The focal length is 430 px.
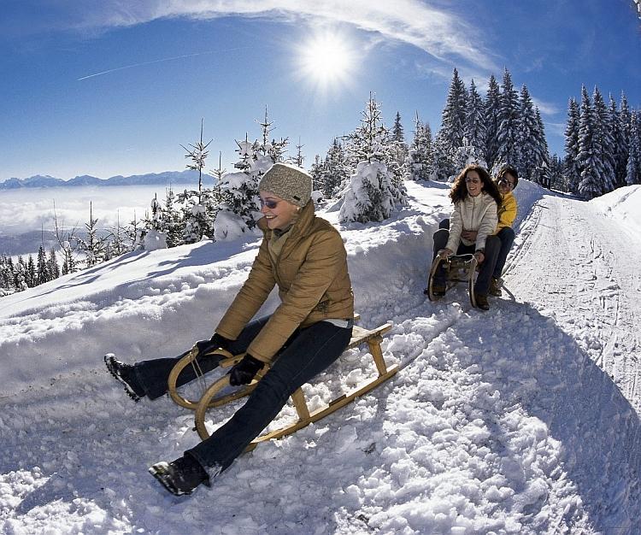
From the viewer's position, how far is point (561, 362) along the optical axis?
4105 mm

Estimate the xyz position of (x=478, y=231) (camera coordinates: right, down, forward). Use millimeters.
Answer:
(2160, -497, 5832)

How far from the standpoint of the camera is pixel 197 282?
5.48 m

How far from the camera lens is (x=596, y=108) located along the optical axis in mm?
45438

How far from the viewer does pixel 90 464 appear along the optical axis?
2986mm

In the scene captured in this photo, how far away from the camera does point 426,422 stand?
3258 millimetres

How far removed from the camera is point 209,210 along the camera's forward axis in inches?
573

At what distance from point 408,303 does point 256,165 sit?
7.63 metres

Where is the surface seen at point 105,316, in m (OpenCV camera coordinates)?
(-2.18, 0.50, 4.32)

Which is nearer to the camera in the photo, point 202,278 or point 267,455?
point 267,455

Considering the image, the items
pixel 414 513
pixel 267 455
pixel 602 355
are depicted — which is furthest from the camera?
pixel 602 355

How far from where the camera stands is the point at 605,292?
6.10m

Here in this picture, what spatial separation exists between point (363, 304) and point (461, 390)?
231 centimetres

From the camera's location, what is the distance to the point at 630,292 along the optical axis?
6.18 m

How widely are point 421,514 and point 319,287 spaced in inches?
62.2

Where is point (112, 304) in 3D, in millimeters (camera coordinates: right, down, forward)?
(-2369, 423, 4848)

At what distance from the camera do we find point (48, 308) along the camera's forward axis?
472cm

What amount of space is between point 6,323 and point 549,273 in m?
7.51

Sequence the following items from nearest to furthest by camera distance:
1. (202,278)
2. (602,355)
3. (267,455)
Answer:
(267,455)
(602,355)
(202,278)

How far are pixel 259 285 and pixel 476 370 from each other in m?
2.15

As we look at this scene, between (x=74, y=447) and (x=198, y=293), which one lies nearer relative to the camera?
(x=74, y=447)

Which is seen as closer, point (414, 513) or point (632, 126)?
point (414, 513)

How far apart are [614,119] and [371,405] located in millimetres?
60080
